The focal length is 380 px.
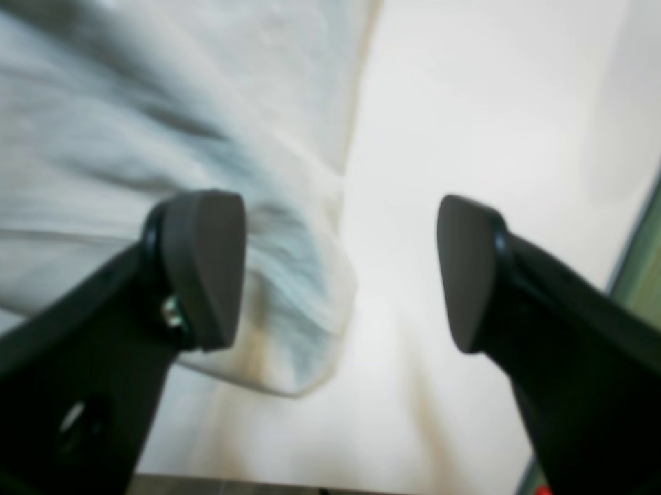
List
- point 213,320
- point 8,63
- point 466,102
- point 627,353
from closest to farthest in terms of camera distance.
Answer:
point 627,353 < point 213,320 < point 8,63 < point 466,102

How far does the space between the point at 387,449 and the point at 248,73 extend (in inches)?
8.64

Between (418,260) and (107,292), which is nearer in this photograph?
(107,292)

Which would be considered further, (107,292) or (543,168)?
(543,168)

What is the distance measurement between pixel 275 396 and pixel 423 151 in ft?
0.492

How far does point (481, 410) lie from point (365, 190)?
0.175 meters

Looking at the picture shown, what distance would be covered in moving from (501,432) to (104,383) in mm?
280

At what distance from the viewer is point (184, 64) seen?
0.150m

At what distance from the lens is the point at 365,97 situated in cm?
18.4

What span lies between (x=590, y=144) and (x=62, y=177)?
0.296 m

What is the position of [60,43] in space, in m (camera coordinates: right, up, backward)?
(-0.097, 0.073, -0.136)

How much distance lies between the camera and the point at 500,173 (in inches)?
8.79

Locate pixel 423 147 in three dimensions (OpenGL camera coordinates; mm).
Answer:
(50, 54, -201)

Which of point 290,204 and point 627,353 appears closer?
point 627,353

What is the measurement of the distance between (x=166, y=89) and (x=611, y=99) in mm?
273

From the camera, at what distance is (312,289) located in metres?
0.190

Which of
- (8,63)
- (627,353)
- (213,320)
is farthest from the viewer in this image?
(8,63)

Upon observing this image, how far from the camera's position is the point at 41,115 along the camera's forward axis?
0.139 m

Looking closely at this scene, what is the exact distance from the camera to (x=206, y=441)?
0.183 meters

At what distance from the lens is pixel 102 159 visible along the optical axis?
0.483 feet

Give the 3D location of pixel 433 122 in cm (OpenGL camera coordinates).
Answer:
(5.5, 6.7, -20.0)

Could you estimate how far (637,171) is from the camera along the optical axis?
0.882 ft

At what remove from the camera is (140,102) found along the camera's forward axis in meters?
0.149
